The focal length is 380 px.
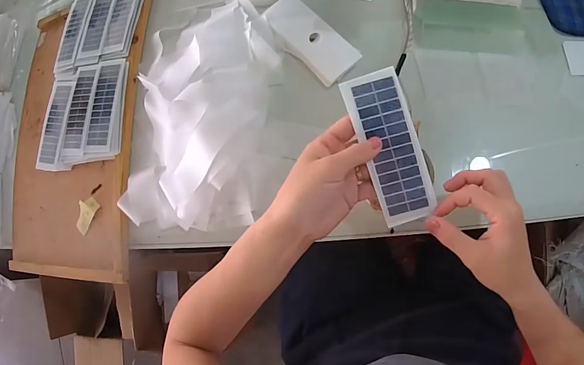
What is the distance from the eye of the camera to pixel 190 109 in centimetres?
45.5

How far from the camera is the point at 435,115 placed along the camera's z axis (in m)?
0.457

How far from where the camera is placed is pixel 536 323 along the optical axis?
12.33 inches

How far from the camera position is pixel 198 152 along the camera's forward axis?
1.473ft

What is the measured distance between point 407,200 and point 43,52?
2.430 ft

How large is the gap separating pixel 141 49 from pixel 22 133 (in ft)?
0.994

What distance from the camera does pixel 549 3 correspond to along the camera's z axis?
42.9cm

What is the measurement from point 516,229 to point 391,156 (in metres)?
0.138

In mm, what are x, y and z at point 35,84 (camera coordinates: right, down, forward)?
(-512, -192, 613)

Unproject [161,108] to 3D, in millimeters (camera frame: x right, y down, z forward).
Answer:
(-171, -95, 471)

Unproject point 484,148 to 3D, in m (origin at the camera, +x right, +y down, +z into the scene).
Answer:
(0.243, -0.044, 0.441)

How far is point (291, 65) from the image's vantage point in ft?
1.624

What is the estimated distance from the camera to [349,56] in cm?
46.2

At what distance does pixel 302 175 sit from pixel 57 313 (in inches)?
45.81

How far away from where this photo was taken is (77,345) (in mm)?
1103

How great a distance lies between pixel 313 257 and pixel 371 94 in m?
0.371

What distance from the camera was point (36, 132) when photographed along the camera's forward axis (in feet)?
1.913

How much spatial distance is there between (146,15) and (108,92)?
0.486ft
